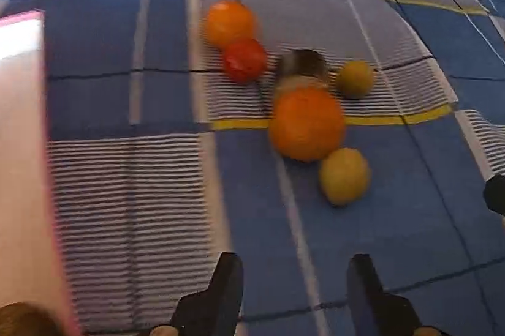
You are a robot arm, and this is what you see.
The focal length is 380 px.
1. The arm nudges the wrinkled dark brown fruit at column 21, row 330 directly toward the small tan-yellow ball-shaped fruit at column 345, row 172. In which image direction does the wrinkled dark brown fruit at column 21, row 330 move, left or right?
Right
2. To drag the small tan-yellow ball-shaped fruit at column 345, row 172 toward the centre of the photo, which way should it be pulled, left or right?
Left
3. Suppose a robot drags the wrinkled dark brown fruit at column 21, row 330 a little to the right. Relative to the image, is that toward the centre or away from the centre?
Toward the centre
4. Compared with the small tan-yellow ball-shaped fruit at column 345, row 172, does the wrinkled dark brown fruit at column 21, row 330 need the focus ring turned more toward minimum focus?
Yes
